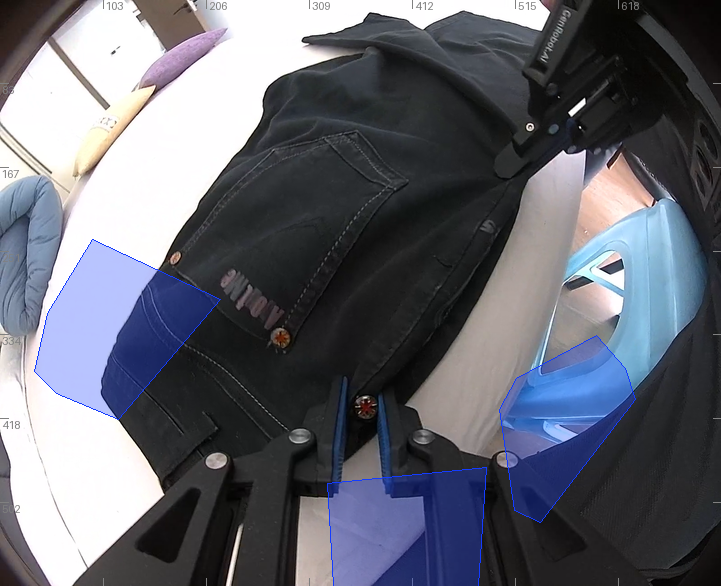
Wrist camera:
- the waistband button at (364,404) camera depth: 4.6 inches
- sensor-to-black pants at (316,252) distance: 5.4 inches
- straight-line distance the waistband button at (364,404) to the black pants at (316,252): 3.1 inches
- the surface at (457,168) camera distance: 6.1 inches
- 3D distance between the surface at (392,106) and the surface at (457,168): 3.1 inches
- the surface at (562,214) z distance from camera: 6.4 inches
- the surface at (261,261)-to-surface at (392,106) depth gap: 1.4 inches
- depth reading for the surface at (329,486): 2.5 inches
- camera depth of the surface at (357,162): 6.1 inches
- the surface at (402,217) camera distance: 5.7 inches
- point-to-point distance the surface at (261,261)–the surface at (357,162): 3.4 inches
